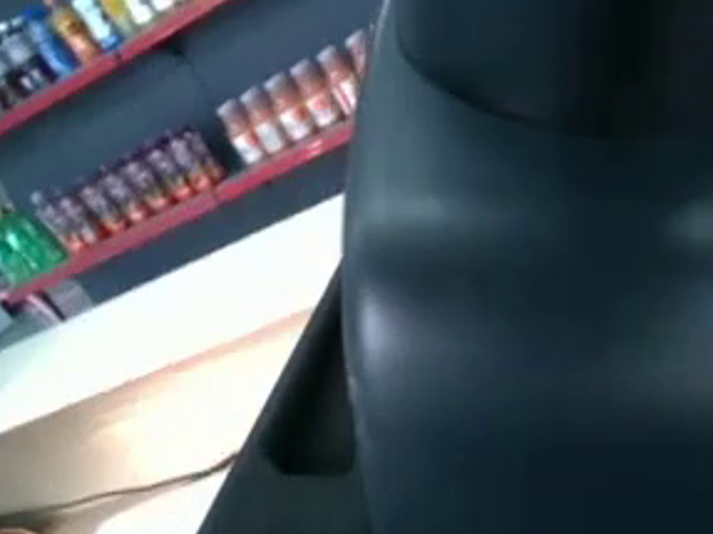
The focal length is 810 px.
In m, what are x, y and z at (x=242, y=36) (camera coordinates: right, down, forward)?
(-0.288, -0.602, 2.218)

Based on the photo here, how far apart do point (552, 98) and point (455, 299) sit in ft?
0.048

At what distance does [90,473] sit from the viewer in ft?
2.873

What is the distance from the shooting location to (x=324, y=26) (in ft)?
7.084

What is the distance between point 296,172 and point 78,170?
2.360 ft

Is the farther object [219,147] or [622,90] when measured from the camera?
[219,147]

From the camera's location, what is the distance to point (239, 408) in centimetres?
78.9

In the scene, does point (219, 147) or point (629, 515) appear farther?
point (219, 147)

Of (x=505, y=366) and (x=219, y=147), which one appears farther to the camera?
(x=219, y=147)

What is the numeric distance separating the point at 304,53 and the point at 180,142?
401 mm

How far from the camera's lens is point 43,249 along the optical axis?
2.361m

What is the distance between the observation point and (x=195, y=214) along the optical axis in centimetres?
220.5

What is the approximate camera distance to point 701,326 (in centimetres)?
4.7

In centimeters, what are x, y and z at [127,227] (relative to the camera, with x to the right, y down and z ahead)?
(-58.9, -10.4, 229.3)

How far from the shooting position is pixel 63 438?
85.7 cm

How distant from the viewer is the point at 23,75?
7.586 ft

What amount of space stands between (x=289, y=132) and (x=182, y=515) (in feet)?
5.427

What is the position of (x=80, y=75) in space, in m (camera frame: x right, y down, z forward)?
(-0.670, -0.475, 2.171)

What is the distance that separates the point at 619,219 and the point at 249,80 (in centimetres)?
230.3

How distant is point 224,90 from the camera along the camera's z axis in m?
2.306

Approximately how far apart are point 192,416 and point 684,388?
0.789 metres
